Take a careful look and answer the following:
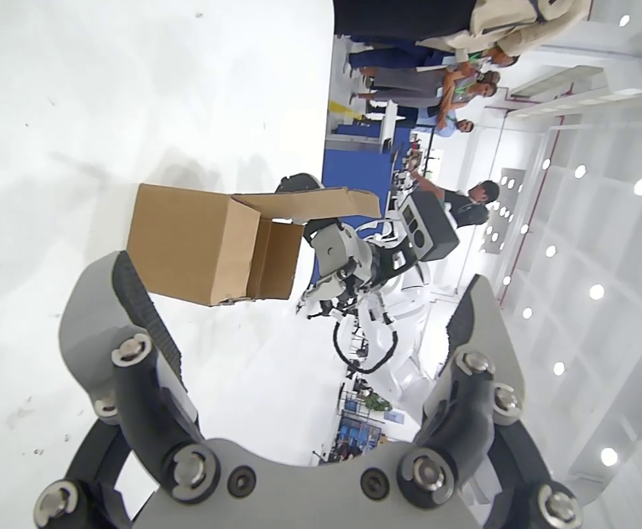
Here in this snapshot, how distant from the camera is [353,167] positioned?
48.39 inches

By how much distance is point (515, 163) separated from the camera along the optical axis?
6525mm

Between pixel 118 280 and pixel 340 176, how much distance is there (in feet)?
4.033

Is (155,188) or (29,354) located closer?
(29,354)

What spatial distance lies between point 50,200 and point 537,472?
24.6 cm

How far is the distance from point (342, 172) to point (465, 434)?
124.5cm

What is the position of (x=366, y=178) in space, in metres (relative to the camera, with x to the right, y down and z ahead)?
(0.178, -0.331, 1.223)

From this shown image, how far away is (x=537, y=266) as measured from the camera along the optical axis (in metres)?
6.654

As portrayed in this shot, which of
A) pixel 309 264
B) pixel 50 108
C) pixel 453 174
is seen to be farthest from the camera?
pixel 453 174

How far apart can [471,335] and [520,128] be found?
8.031 metres

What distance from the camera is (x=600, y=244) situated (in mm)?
5559

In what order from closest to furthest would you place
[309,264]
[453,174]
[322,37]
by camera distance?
[322,37] → [309,264] → [453,174]

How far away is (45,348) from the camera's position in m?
0.182

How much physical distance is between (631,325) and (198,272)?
7.015m

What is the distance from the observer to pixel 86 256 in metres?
0.200

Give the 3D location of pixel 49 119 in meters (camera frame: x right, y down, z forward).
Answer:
(-0.152, -0.082, 0.161)

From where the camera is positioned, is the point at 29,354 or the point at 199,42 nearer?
the point at 29,354

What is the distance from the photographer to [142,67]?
21.4 centimetres

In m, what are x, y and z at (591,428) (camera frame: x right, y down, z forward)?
(4.673, 2.833, 5.287)

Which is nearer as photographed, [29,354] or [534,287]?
[29,354]

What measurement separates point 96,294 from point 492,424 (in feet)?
0.345

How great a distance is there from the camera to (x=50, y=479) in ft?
0.647

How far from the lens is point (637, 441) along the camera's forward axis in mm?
4771
